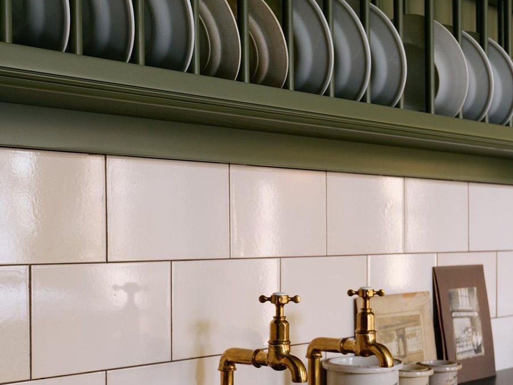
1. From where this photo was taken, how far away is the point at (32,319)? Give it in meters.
1.89 meters
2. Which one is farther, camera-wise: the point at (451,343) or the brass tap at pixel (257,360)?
the point at (451,343)
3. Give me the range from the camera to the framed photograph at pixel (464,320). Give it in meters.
2.61 meters
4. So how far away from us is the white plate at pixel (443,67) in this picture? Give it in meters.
2.28 meters
